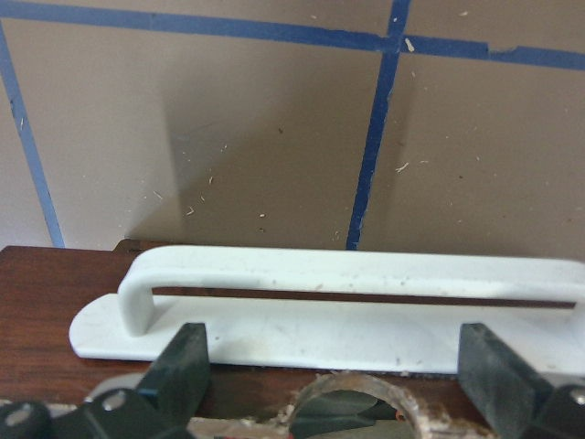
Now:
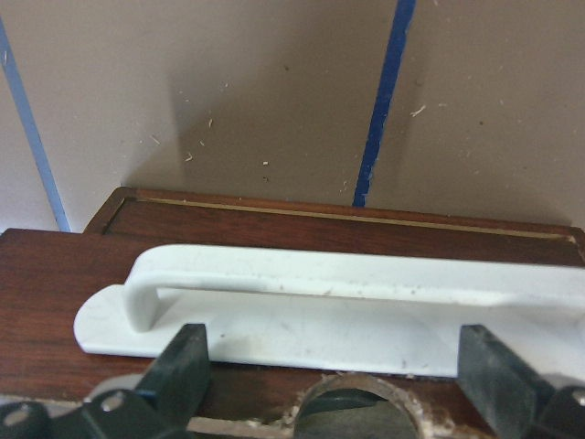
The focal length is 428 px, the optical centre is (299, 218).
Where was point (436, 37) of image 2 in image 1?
[415, 103]
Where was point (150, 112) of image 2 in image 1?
[154, 170]
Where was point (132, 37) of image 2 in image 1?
[139, 106]
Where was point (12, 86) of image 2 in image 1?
[26, 149]
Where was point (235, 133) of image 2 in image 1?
[233, 189]
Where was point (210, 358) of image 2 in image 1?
moved
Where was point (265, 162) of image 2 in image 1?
[262, 214]
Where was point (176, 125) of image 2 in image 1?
[179, 182]
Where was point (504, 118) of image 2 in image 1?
[481, 172]
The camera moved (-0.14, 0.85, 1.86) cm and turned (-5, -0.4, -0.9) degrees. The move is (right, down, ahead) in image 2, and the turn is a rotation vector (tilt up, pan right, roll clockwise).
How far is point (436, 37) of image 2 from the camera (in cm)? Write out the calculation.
Same point in image 1: (415, 103)
Lens distortion: small
With the camera's turn undone = (415, 103) rotated by (5, 0.4, 0.9) degrees = (424, 64)
Disparity in y = 64 - 37 = 27 px
Pixels from centre = 64 - 218 = -154 px
Depth = (focal length * move down - pixels from centre * move ahead) / disparity = (428 * 0.85 - (-154) * 1.86) / 27 = (363.8 - (-286.44)) / 27 = 650.24 / 27 = 24.1 cm
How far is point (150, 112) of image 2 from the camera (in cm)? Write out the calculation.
Same point in image 1: (154, 170)
Lens distortion: small
With the camera's turn undone = (154, 170) rotated by (5, 0.4, 0.9) degrees = (156, 130)
Disparity in y = 130 - 112 = 18 px
Pixels from centre = 130 - 218 = -88 px
Depth = (focal length * move down - pixels from centre * move ahead) / disparity = (428 * 0.85 - (-88) * 1.86) / 18 = (363.8 - (-163.68)) / 18 = 527.48 / 18 = 29.3 cm
